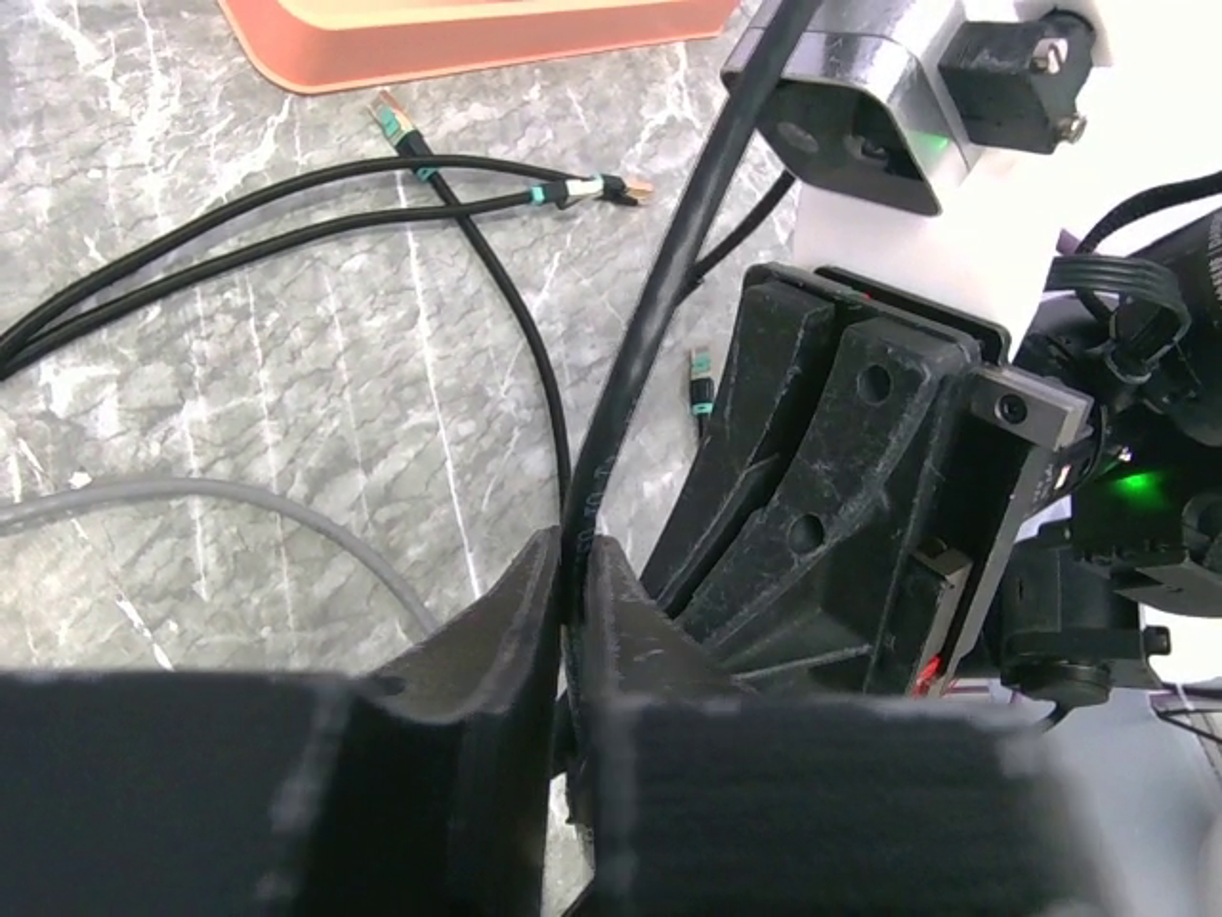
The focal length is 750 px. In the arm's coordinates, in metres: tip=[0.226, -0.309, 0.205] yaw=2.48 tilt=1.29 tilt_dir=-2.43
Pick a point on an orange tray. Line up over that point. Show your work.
Orange tray: at (312, 46)
Going straight down, the gripper lands at: (325, 637)
Gap right in the image ≈ -0.051 m
Gap up in the image ≈ 0.244 m
Image right, in the arm's axes = (cos(yaw), sin(yaw)) = (cos(2.48), sin(2.48)) = (-0.789, 0.614)
Image up, in the arm's axes = (-sin(yaw), cos(yaw)) = (-0.614, -0.789)
Move = gap right × image right + gap up × image up = -0.051 × (-0.789, 0.614) + 0.244 × (-0.614, -0.789) = (-0.110, -0.224) m
Goal = tip + move = (0.226, -0.309) + (-0.110, -0.224) = (0.116, -0.533) m
Length of the move = √((-0.110)² + (-0.224)²) = 0.250 m
Already lined up (within 0.02 m)? 0.250 ≥ 0.02, so no
